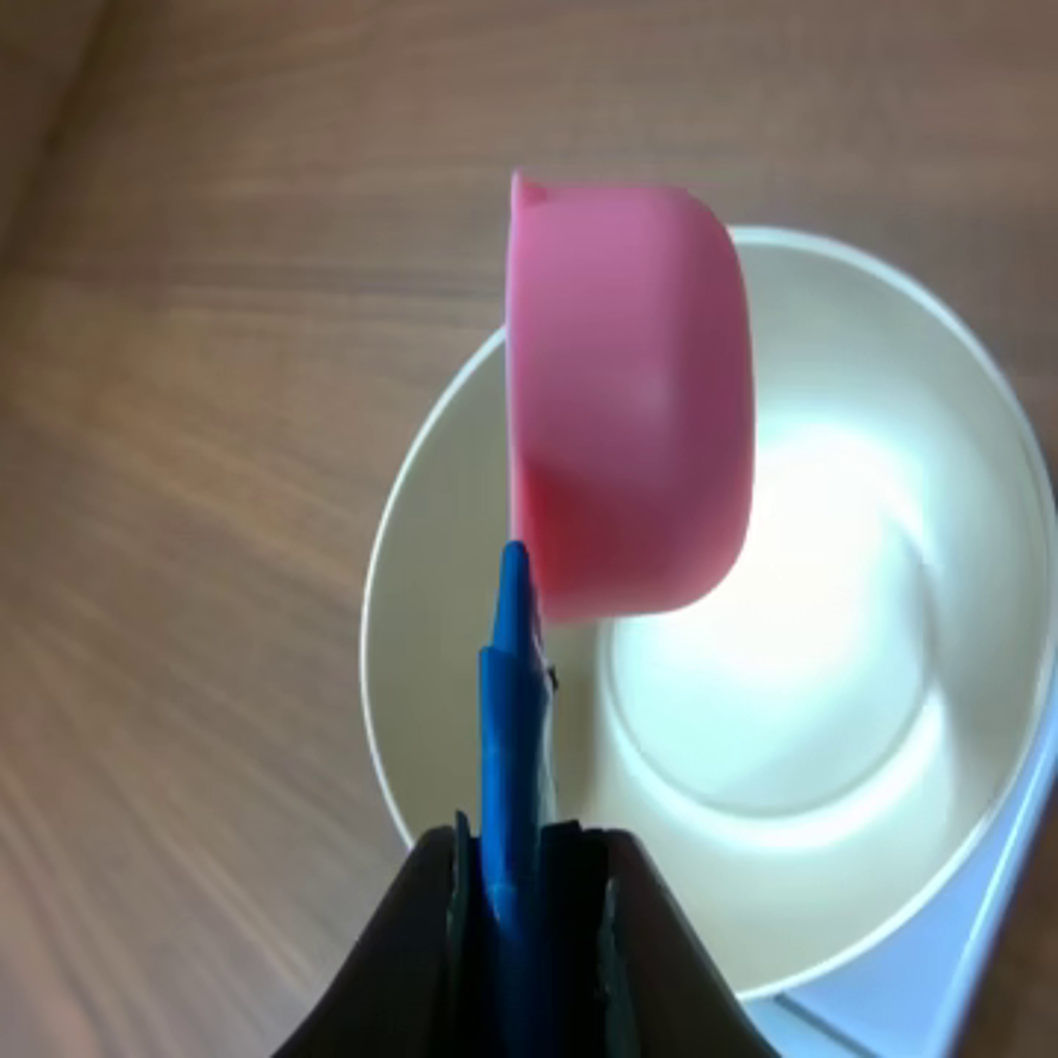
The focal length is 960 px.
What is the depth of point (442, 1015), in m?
0.065
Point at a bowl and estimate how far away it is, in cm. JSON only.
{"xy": [797, 718], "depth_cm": 24.5}
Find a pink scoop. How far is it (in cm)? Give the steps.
Position in the image: (627, 307)
Edges: (623, 186), (637, 612)
Span in the image = sqrt((637 - 623)^2 + (612 - 186)^2) = 426 px
Actual span: about 6.1 cm
Distance = focal length * actual span / span in the image = 960 * 6.1 / 426 = 13.7 cm
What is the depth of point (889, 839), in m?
0.216
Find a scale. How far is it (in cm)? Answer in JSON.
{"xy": [883, 1009], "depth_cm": 22.8}
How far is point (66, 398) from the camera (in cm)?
64.5
